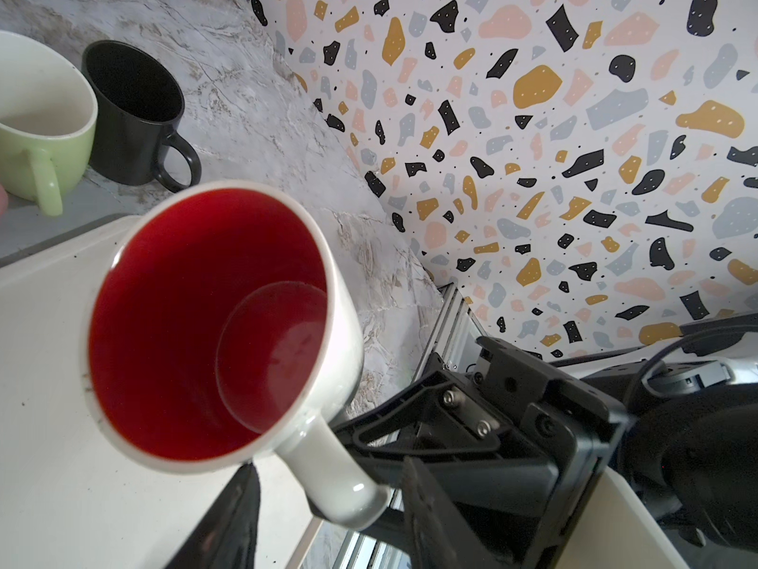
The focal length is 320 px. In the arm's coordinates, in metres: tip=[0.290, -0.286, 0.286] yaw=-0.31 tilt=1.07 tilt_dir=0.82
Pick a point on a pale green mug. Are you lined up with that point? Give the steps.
Pale green mug: pixel (26, 103)
Going straight down, the gripper lands at: (327, 484)
Offset right in the picture ≈ -0.156 m
Offset up in the picture ≈ 0.259 m
Picture right, in the arm's axes = (cos(yaw), sin(yaw)) = (cos(-0.31), sin(-0.31)) = (0.952, -0.305)
Picture up, in the arm's axes = (-sin(yaw), cos(yaw)) = (0.305, 0.952)
Move = offset right × picture right + offset up × picture up = -0.156 × (0.952, -0.305) + 0.259 × (0.305, 0.952) = (-0.070, 0.294) m
Goal = tip + move = (0.290, -0.286) + (-0.070, 0.294) = (0.220, 0.008) m
Distance to move = √((-0.070)² + 0.294²) = 0.302 m
Lined up (within 0.02 m)? 0.302 ≥ 0.02, so no
